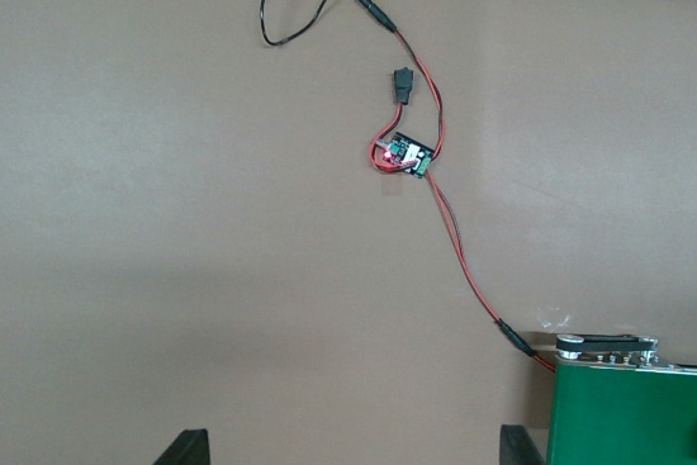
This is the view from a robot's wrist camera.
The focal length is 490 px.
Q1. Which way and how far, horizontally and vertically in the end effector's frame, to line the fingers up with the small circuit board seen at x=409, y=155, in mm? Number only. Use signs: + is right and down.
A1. (33, -136)

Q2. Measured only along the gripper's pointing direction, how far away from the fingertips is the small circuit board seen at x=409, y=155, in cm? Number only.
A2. 40

